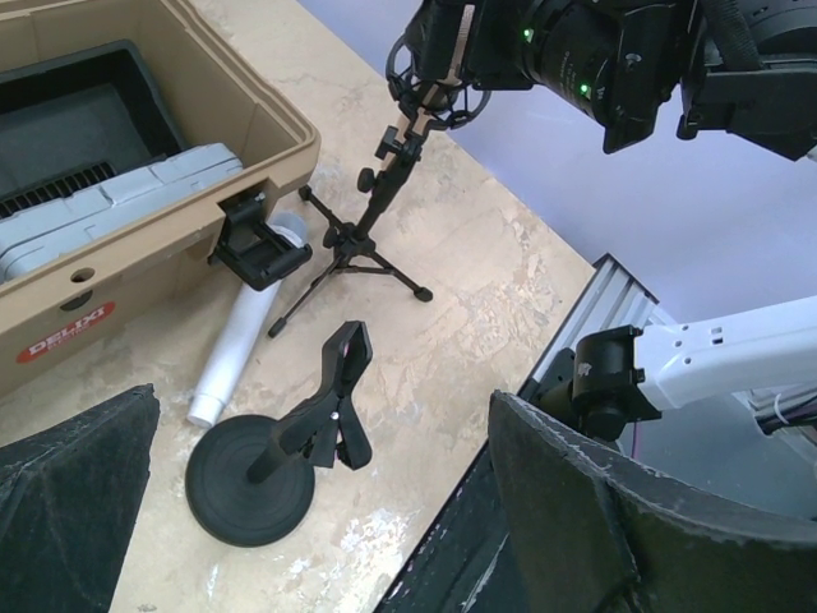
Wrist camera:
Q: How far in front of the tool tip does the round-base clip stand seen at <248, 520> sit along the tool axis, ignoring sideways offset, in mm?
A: About 90 mm along the axis.
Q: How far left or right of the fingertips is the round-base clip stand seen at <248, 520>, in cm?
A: Roughly 7.7 cm to the left for the round-base clip stand seen at <248, 520>.
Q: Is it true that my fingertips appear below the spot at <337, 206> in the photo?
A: Yes.
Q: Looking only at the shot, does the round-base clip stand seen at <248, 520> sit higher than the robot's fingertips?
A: No.
